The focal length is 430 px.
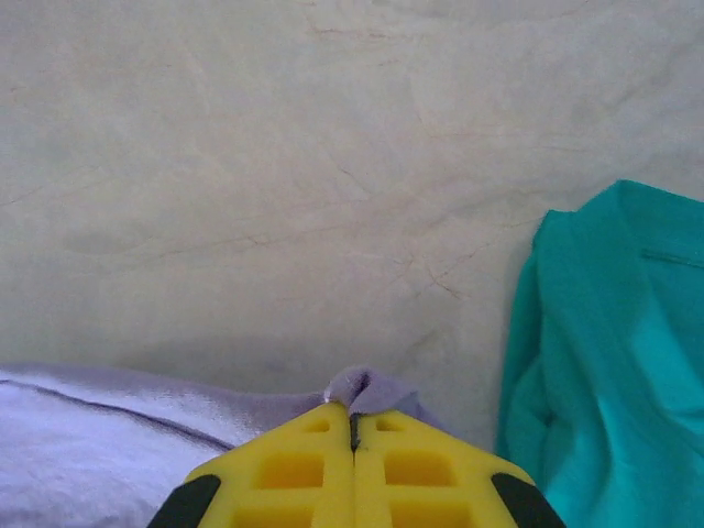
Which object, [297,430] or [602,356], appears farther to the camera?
[602,356]

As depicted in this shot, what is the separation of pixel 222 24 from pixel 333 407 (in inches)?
8.30

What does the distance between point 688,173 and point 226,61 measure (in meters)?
0.216

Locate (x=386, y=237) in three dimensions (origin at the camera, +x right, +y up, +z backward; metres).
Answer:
(0.018, 0.013, -0.195)

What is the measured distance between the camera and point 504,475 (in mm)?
63

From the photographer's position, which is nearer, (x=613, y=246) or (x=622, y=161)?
(x=613, y=246)

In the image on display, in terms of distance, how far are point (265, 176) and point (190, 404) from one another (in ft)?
0.351

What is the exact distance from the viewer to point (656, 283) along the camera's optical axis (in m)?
0.133

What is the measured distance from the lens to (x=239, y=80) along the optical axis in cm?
21.5

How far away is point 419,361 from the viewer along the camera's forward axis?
0.187m

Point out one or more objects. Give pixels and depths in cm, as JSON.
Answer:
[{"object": "teal t-shirt", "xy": [611, 363], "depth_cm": 13.6}]

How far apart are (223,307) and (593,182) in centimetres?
17.3

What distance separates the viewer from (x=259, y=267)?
20.4cm

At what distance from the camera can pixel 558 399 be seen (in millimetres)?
147

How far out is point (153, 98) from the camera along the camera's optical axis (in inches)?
8.78

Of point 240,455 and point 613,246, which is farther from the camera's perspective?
point 613,246

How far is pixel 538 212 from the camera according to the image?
18.4cm

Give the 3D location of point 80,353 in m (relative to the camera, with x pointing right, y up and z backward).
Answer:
(-0.134, -0.044, -0.216)
